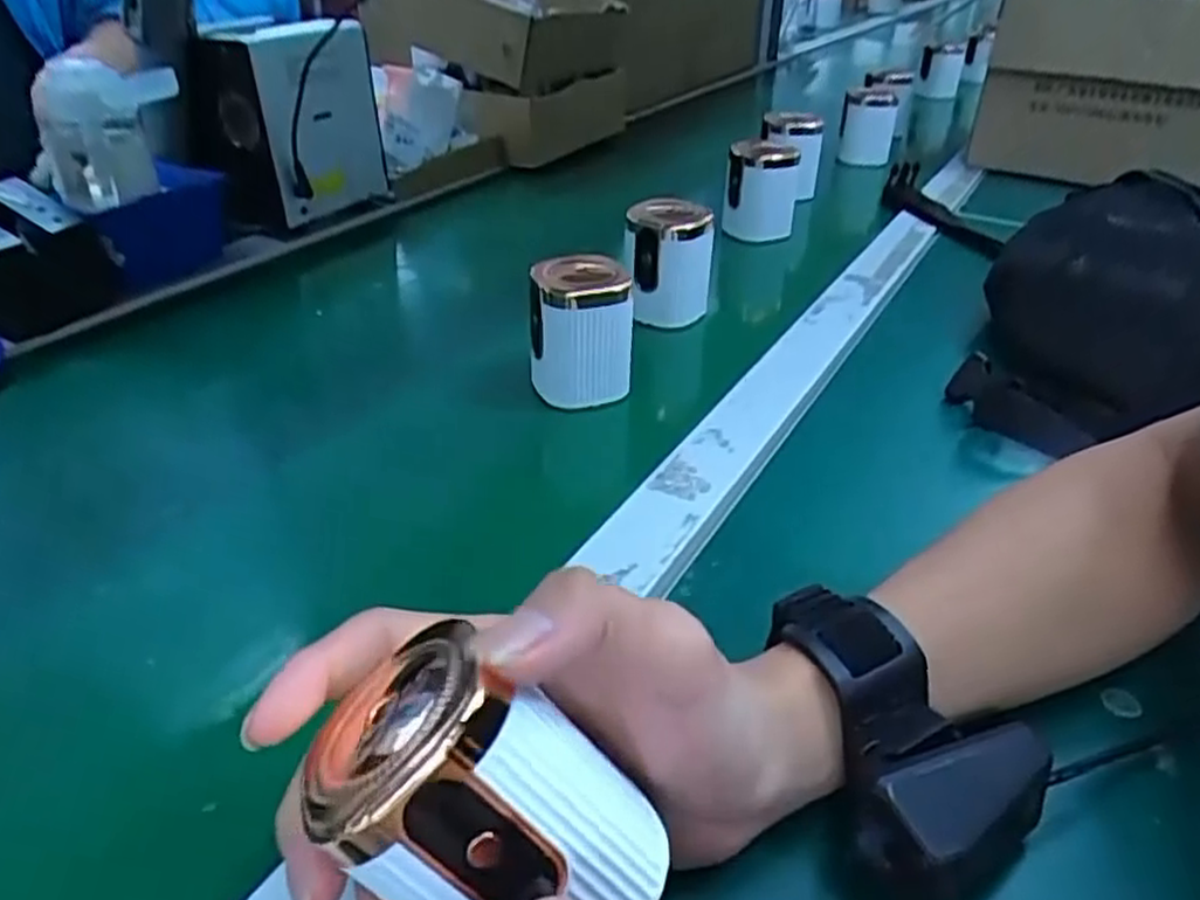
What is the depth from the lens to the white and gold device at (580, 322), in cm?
48.8
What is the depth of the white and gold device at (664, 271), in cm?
57.8
